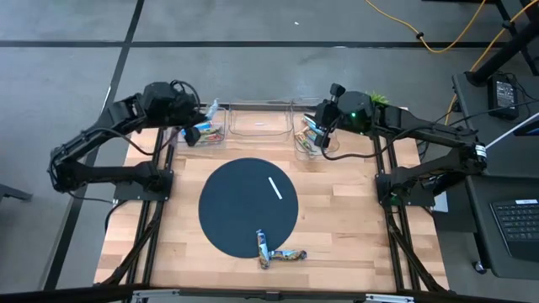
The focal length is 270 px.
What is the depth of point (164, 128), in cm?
75.0
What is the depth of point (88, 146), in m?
0.657
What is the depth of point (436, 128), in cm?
64.7
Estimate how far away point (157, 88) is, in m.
0.654
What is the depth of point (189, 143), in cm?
75.7
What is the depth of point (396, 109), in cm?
65.0
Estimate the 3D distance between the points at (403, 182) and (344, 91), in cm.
38.7
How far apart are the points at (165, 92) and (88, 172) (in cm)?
34.4
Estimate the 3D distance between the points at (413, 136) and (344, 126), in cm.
16.8
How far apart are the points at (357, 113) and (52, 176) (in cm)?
79.2
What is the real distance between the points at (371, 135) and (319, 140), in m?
0.137
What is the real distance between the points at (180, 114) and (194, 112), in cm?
8.4
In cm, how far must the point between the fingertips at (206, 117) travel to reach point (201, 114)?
2.4
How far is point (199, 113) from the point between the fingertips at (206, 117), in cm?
3.3
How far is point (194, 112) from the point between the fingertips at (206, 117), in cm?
4.9
